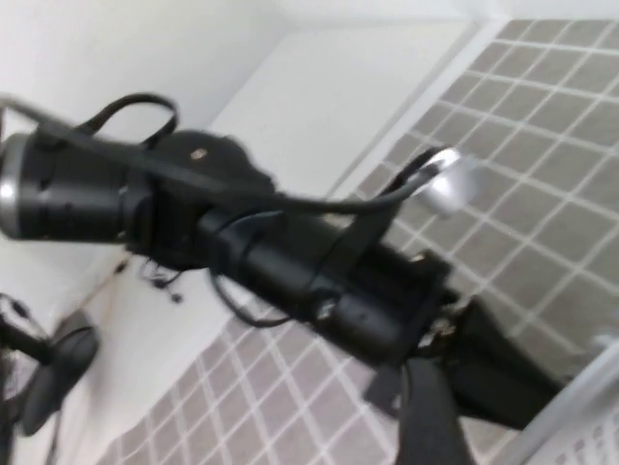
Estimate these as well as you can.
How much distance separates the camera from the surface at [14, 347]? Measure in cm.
85.9 cm
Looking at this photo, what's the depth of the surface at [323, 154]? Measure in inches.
28.2 in
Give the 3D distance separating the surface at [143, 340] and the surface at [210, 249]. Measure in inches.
19.5 in
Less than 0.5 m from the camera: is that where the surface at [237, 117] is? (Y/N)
N
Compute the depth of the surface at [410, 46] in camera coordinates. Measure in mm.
726 mm
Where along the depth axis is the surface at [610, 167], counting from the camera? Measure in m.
0.385 m
